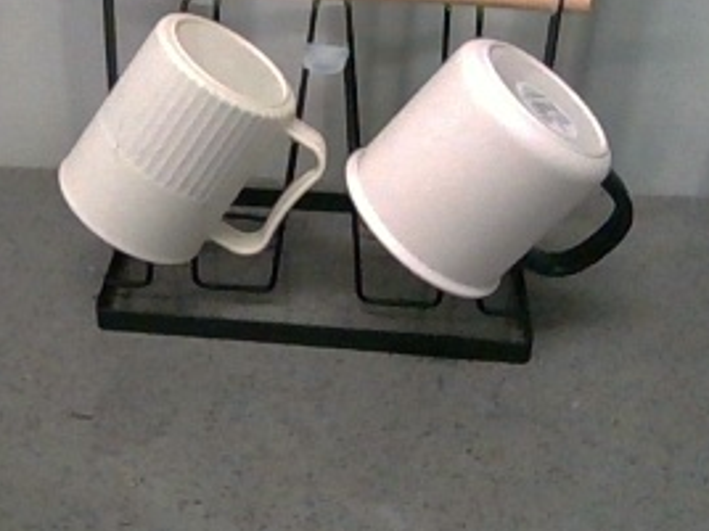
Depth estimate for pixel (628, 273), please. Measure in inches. It's about 24.6 inches away.
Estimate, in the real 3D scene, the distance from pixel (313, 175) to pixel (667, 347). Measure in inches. Around 8.3 inches.
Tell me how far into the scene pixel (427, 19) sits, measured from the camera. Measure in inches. 21.7 inches, roughly.
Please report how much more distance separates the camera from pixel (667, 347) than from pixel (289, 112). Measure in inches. Close to 3.5 inches.
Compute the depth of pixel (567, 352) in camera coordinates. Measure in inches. Depth: 22.1 inches.
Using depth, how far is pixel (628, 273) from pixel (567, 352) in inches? My estimate is 3.5 inches.
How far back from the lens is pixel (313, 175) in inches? Depth: 20.0 inches.
